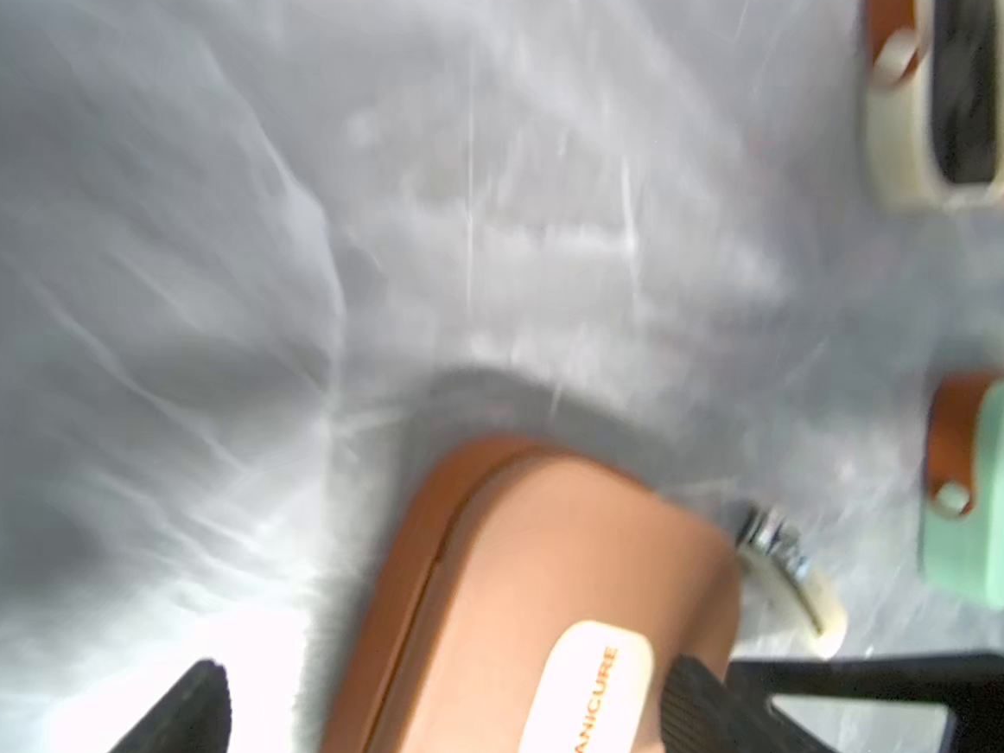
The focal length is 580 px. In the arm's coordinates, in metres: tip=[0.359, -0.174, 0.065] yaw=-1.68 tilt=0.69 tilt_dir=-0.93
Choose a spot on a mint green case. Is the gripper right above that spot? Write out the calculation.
Mint green case: pixel (994, 500)
Where the gripper would land: (348, 581)
Error right in the image ≈ 0.312 m
Error up in the image ≈ -0.016 m (as if seen from straight overhead; perspective puts the point's pixel above the landing spot)
Image right, in the arm's axes = (cos(yaw), sin(yaw)) = (cos(-1.68), sin(-1.68)) = (-0.109, -0.994)
Image up, in the arm's axes = (-sin(yaw), cos(yaw)) = (0.994, -0.109)
Move = error right × image right + error up × image up = 0.312 × (-0.109, -0.994) + (-0.016) × (0.994, -0.109) = (-0.050, -0.308) m
Goal = tip + move = (0.359, -0.174) + (-0.050, -0.308) = (0.309, -0.482) m
Length of the move = √((-0.050)² + (-0.308)²) = 0.312 m
Lined up (within 0.02 m)? 0.312 ≥ 0.02, so no
